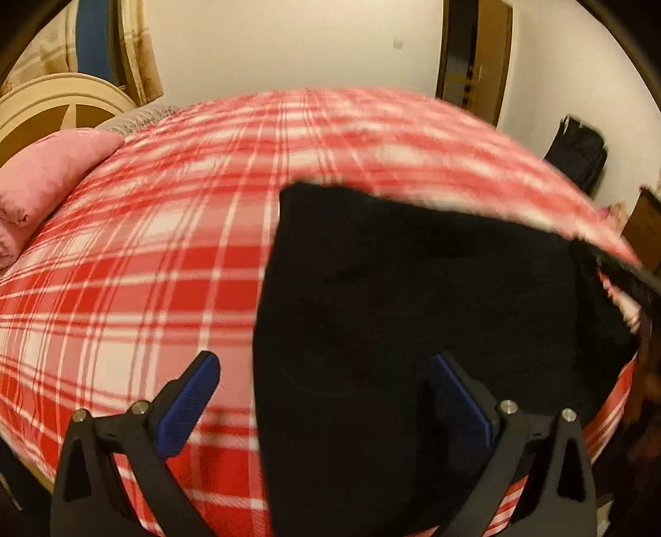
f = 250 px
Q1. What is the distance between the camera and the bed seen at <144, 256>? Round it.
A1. 0.21 metres

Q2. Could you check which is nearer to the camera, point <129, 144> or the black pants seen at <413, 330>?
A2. the black pants seen at <413, 330>

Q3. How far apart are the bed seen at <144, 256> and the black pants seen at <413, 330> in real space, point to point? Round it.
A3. 0.25 metres

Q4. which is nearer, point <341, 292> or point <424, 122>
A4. point <341, 292>

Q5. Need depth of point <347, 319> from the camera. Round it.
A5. 0.14 metres

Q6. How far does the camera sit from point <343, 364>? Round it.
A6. 0.13 metres

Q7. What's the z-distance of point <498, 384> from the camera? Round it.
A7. 0.11 metres

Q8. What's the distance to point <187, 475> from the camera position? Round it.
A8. 0.10 metres

